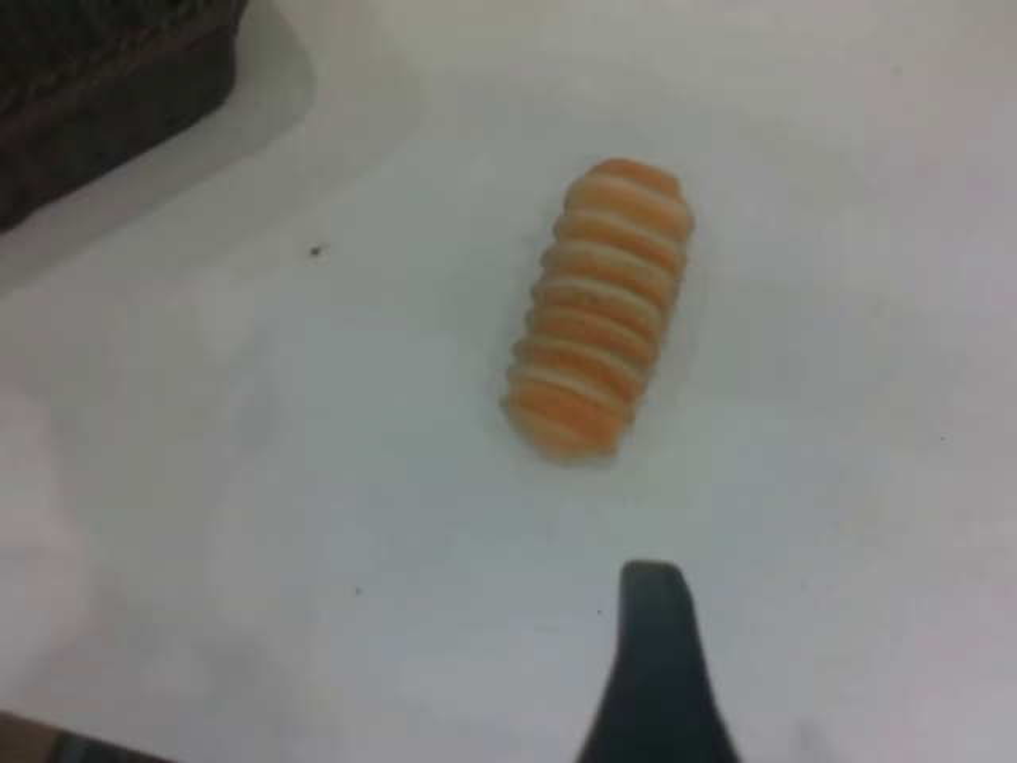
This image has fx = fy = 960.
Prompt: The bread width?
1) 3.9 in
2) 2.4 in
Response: 2

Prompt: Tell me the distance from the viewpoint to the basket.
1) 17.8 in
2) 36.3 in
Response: 1

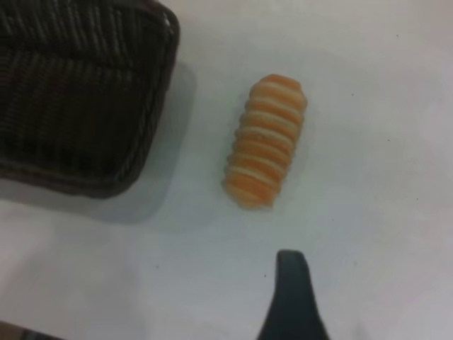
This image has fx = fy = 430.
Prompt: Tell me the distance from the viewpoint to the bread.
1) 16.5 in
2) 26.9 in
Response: 1

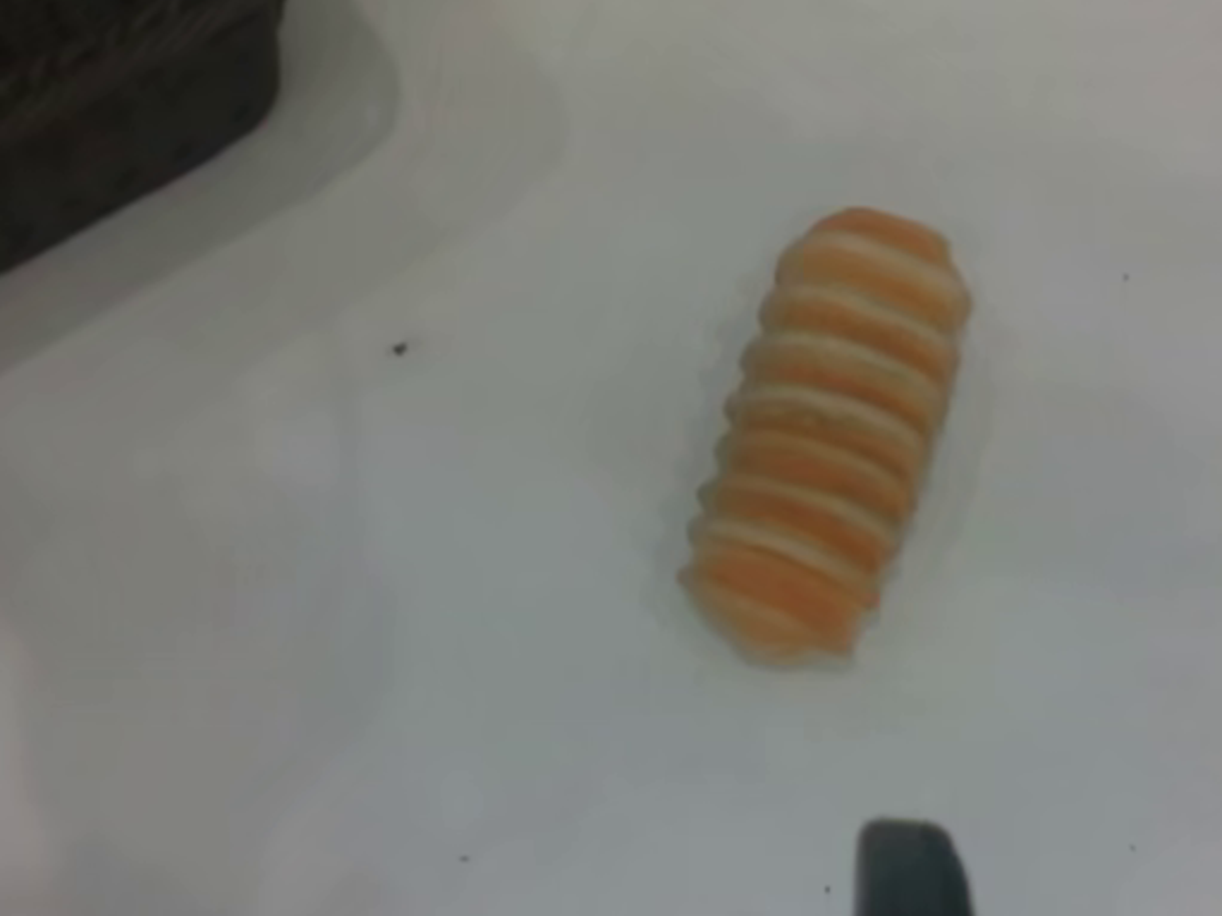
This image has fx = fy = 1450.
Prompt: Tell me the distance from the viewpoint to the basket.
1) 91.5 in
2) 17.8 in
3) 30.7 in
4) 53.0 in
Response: 2

